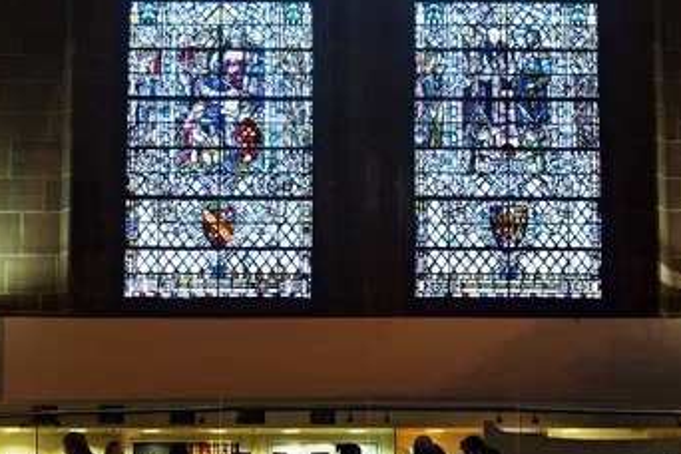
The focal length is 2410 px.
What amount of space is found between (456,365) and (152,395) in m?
2.73

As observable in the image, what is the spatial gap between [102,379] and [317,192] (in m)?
2.99

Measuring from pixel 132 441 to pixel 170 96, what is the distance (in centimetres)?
760

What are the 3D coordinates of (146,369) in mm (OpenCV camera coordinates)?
(-1725, 1265, 21399)

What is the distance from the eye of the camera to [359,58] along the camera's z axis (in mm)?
23196

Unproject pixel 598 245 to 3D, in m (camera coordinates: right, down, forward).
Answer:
(2.47, 0.18, 23.08)

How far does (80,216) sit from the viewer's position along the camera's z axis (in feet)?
74.6

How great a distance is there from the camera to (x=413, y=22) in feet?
76.8

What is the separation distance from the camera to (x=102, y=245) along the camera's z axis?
22714 mm

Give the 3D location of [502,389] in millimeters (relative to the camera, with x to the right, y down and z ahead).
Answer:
(1450, 1450, 21506)

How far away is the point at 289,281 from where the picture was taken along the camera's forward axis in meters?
22.8

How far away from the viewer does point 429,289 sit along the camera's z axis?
2282cm

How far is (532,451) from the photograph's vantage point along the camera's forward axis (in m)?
15.7

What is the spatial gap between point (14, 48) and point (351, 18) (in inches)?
128

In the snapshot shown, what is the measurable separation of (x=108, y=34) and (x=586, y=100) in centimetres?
467

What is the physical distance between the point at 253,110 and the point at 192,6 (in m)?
1.22

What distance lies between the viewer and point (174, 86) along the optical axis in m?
23.4

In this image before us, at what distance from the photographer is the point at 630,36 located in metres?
23.4
